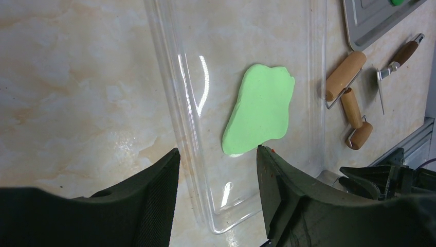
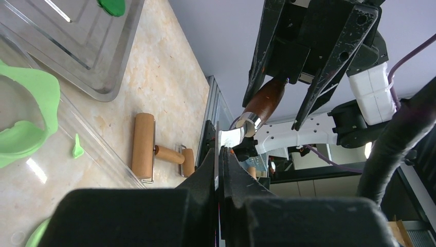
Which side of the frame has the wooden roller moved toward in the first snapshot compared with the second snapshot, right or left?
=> Right.
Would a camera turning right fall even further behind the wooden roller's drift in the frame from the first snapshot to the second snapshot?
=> Yes.
